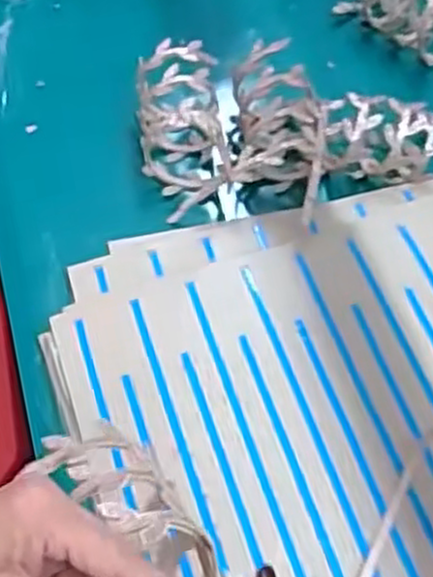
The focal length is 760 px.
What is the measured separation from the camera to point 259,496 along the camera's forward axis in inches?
20.65

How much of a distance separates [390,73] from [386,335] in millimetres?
323

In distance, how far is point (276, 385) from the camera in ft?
1.85

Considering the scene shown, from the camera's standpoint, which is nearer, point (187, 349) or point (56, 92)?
point (187, 349)

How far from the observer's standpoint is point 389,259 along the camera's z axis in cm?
62.2

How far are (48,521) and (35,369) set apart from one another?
1.015 feet

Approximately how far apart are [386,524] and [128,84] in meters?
0.46

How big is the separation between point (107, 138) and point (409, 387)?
0.34 metres

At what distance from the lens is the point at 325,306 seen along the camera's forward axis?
599mm

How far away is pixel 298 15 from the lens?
2.562 ft

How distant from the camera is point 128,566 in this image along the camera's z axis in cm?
30.9

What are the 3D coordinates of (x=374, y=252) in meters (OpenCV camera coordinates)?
(0.127, -0.030, 0.626)

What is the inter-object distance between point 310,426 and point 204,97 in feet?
1.00

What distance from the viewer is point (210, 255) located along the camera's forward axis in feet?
2.02

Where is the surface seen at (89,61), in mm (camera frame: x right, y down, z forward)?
(-127, -227, 738)

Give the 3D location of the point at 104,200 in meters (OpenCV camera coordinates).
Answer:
(-0.101, -0.079, 0.668)

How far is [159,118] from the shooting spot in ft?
2.24

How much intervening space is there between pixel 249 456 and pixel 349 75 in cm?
43.0

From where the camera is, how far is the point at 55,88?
0.72 m
